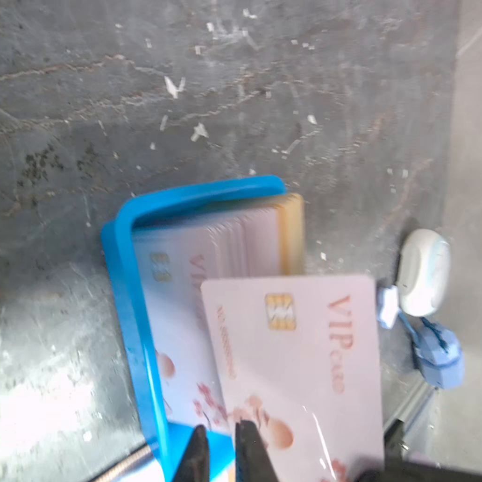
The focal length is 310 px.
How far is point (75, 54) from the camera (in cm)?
12.5
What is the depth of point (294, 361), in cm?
9.8
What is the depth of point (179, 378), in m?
0.139
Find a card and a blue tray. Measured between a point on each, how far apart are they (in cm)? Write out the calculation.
Card: at (292, 328), depth ≈ 9.5 cm
Blue tray: at (171, 203), depth ≈ 11.7 cm
Difference across the image ≈ 5.7 cm
Depth difference = 11.7 − 9.5 = 2.2 cm
Distance = √(difference across the image² + depth difference²) = √(5.7² + 2.2²) = 6.1 cm
